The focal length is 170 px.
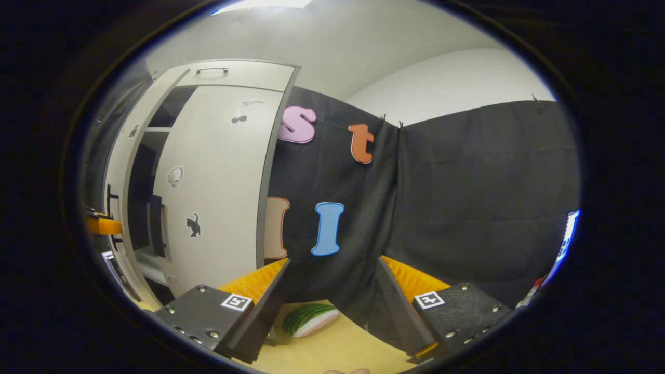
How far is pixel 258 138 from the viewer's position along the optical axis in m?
0.32

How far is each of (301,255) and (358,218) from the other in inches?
14.98

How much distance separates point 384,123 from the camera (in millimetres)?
1024

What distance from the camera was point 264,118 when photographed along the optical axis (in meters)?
0.33

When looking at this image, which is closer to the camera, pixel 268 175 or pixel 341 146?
pixel 268 175

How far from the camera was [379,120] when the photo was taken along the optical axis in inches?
39.73

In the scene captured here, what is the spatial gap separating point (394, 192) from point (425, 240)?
0.38 m

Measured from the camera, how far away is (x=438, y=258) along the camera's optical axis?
678 mm

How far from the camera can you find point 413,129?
3.196ft

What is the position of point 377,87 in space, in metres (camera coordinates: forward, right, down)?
(1.499, 0.505, -1.334)

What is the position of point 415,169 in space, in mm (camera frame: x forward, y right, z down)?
(916, 505, -145)

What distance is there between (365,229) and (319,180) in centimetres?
40.5

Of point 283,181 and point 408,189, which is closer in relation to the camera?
point 283,181

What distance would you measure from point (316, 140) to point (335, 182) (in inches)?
10.08

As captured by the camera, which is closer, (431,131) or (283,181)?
(283,181)

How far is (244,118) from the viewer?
30.8cm

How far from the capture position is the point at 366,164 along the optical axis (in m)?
0.92

